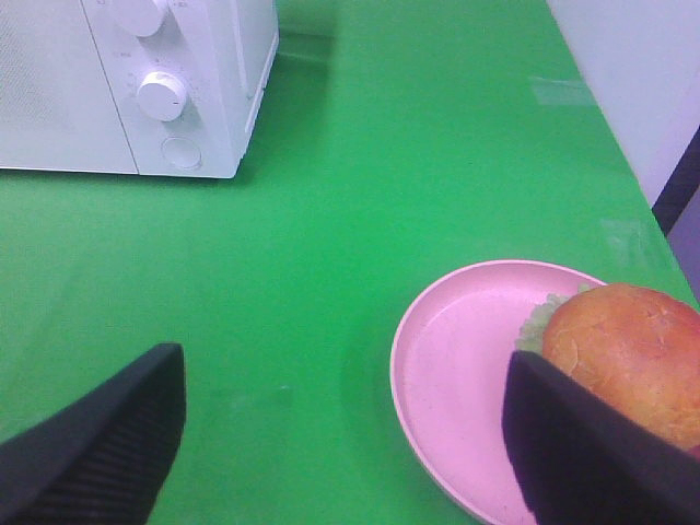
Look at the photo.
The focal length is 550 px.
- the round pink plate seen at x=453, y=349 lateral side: Right.
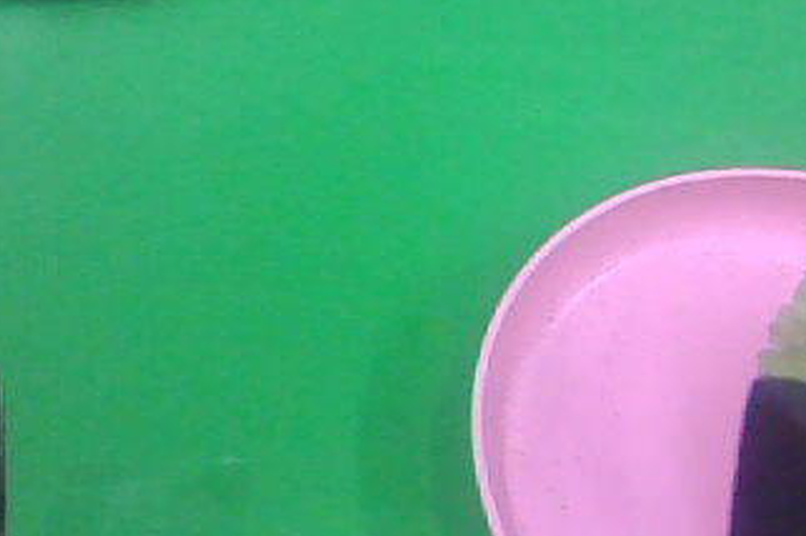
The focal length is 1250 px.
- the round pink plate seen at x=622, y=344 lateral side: Right.
